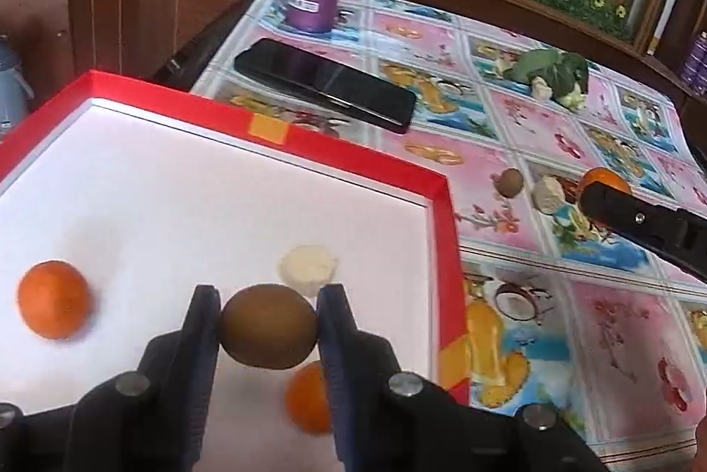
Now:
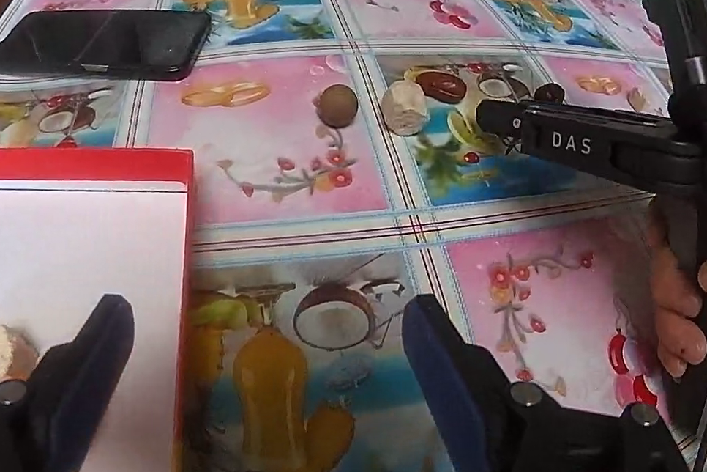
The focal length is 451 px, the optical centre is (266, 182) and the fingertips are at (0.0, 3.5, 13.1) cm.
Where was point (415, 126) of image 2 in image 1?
[554, 209]
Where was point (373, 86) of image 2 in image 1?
[526, 179]
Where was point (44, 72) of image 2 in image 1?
[287, 89]
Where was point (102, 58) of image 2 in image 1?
[344, 97]
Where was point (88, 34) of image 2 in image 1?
[326, 75]
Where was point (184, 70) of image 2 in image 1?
[405, 128]
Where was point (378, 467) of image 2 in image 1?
[544, 394]
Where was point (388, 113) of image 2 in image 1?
[540, 196]
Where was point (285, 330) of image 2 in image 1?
[489, 302]
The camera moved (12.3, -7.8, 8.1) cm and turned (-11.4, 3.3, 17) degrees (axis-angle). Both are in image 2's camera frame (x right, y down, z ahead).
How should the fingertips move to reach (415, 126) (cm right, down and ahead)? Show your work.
Match in image 1: (554, 209)
Lens distortion: too large to triangulate
Depth by eye ≈ 24.2 cm
Right of the camera ≈ 8.4 cm
Down from the camera ≈ -3.1 cm
Offset = (right, down, depth) - fingertips = (8.4, -3.1, 24.2) - (0.0, 3.5, 13.1) = (8.4, -6.6, 11.1) cm
Between the fingers? no
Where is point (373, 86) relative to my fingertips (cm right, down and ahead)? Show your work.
Match in image 1: (526, 179)
Lens distortion: too large to triangulate
Depth by eye ≈ 27.6 cm
Right of the camera ≈ 6.8 cm
Down from the camera ≈ -6.1 cm
Offset = (right, down, depth) - fingertips = (6.8, -6.1, 27.6) - (0.0, 3.5, 13.1) = (6.8, -9.6, 14.5) cm
Between the fingers? no
